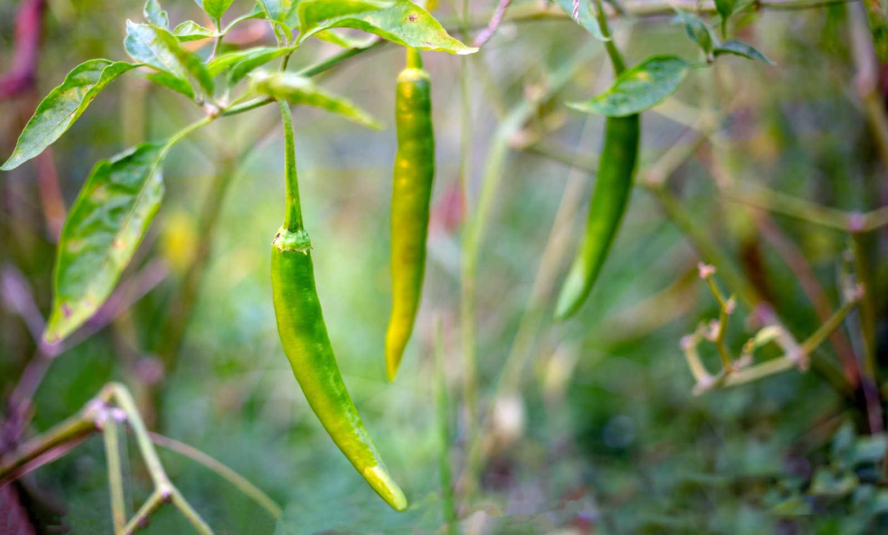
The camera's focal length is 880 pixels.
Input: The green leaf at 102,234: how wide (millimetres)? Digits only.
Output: 18
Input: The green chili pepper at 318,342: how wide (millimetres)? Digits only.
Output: 10
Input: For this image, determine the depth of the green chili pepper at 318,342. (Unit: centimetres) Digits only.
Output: 20.1
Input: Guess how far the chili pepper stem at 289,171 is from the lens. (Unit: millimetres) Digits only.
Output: 184
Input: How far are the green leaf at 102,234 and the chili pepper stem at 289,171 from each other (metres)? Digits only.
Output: 0.058
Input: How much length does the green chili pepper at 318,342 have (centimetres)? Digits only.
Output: 9.7
